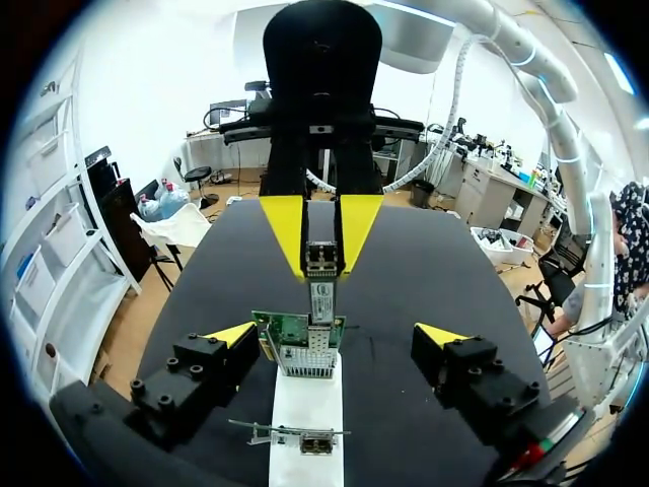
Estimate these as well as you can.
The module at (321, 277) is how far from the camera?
4.7 inches
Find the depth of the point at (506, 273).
59.3 inches
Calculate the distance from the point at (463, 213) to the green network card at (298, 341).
81.4 inches
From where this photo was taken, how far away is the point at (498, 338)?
10.6 inches
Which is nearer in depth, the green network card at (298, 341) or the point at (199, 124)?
the green network card at (298, 341)
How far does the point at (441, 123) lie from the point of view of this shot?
89.4 inches
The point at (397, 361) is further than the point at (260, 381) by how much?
1.4 inches
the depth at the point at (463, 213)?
68.7 inches
